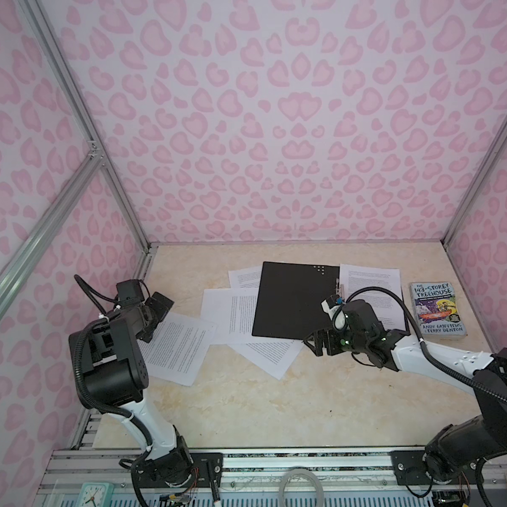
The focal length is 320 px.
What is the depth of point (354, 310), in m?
0.703
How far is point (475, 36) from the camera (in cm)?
76.5
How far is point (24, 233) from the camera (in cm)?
70.5
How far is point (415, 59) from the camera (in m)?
0.803
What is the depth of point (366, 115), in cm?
90.5
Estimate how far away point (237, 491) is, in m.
0.723
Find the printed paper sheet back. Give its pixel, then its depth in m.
(242, 278), 1.129 m
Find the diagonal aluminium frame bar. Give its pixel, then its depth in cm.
(48, 223), 73.2 cm
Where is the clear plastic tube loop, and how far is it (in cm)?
(286, 478), 74.2 cm
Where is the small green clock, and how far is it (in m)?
(91, 494), 0.702 m
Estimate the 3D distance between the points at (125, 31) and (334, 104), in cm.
54.8
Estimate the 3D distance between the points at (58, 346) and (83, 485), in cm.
33.0
